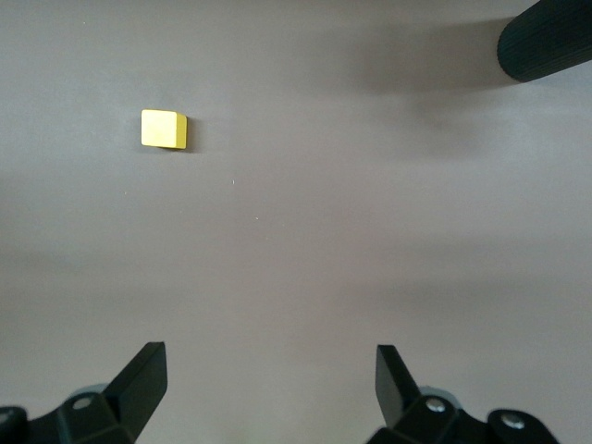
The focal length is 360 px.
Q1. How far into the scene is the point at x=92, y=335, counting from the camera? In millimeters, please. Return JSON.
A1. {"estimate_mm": 604}

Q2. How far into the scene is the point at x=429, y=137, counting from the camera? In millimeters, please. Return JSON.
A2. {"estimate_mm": 550}

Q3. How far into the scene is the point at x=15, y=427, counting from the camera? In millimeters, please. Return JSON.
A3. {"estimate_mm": 97}

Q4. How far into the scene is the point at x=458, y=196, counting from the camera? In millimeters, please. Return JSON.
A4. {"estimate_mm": 564}

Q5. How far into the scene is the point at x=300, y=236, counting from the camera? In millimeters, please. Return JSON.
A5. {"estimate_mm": 575}

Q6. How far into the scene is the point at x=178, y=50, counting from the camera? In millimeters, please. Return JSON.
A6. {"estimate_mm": 530}

